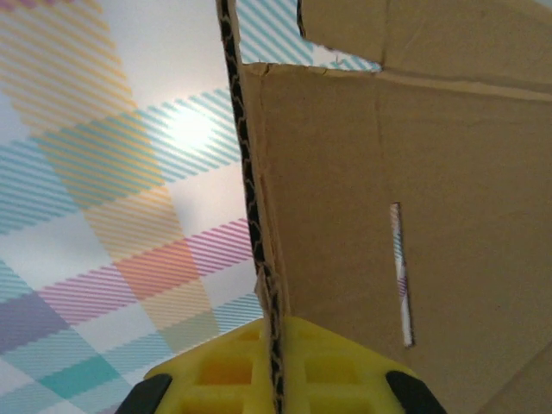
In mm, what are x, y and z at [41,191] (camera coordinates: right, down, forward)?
(-214, -16, 312)

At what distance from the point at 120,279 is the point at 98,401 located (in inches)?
12.56

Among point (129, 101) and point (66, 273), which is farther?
point (66, 273)

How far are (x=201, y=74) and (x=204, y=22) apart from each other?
4.2 cm

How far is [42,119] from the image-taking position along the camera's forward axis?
276 millimetres

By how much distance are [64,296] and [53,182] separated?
0.546 feet

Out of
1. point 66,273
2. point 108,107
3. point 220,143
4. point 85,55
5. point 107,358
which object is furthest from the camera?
point 107,358

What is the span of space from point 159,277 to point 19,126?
0.243 metres

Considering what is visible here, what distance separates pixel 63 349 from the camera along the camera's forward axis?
0.464m

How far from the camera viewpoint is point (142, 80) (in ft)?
0.942

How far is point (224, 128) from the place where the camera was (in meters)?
0.347

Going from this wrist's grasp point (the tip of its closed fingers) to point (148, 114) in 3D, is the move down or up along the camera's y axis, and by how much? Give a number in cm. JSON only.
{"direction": "up", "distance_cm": 12.1}

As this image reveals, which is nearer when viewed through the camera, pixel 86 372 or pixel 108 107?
pixel 108 107

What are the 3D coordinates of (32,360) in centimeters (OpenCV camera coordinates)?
(-32.4, 20.5, 45.4)

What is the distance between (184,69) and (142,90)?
0.133 feet

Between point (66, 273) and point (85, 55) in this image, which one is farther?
point (66, 273)

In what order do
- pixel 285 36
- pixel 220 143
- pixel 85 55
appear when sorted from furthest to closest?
pixel 220 143 → pixel 285 36 → pixel 85 55

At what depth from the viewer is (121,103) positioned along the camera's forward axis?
292 millimetres

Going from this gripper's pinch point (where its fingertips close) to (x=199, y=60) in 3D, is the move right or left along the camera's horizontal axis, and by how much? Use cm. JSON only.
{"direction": "left", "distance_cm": 6.5}

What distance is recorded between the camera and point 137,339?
515 millimetres

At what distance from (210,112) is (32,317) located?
331 mm

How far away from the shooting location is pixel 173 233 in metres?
0.409

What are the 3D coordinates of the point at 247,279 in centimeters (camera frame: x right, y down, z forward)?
(-3.8, 11.1, 53.2)

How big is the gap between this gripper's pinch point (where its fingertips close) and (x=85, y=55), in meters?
0.269

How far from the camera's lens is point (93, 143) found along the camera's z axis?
0.304m

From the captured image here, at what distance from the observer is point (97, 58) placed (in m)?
0.263

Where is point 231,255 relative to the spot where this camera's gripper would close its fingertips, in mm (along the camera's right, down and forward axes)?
(-59, 32, 387)
